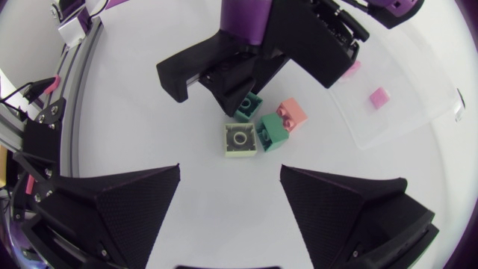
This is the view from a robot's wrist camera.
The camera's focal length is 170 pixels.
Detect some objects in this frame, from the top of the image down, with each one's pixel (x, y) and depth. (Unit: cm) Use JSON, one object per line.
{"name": "pink toy brick", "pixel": [357, 64], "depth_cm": 25.7}
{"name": "green toy brick", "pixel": [252, 103], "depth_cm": 19.8}
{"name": "pink toy brick", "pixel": [293, 116], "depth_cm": 17.9}
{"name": "green toy brick", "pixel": [272, 134], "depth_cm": 16.7}
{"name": "green toy brick", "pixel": [239, 138], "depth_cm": 17.9}

